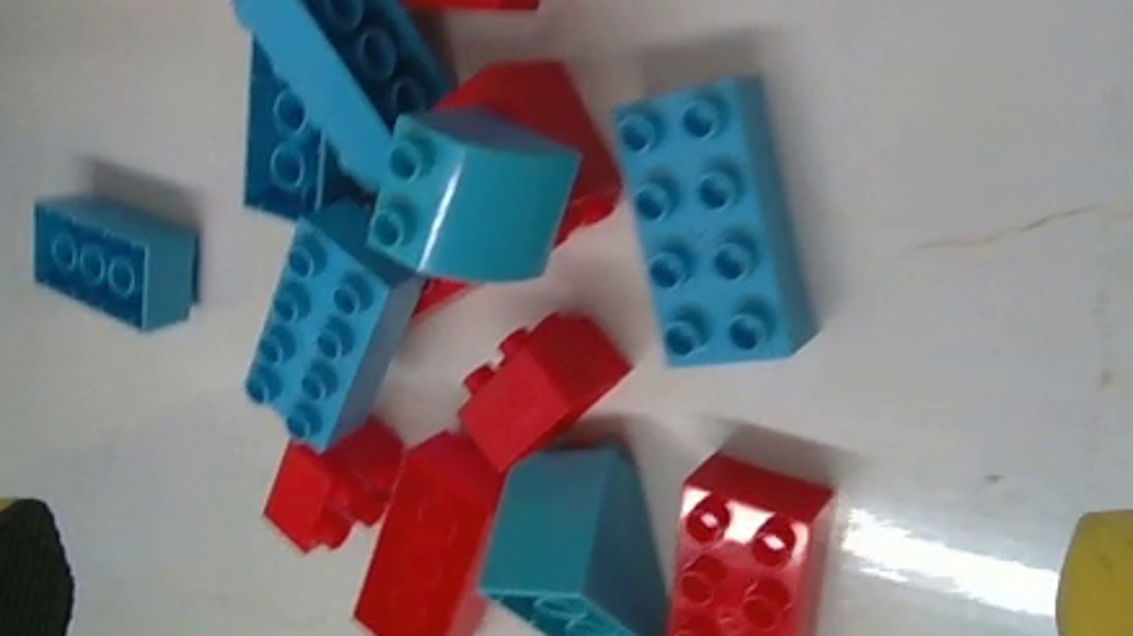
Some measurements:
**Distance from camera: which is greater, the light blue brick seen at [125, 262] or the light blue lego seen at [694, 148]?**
the light blue brick

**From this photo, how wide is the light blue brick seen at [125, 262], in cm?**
3.7cm

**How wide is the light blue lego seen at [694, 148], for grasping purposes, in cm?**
3.4cm

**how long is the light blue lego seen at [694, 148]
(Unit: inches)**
2.4in

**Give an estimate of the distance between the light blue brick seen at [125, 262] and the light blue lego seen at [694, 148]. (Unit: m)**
0.211m

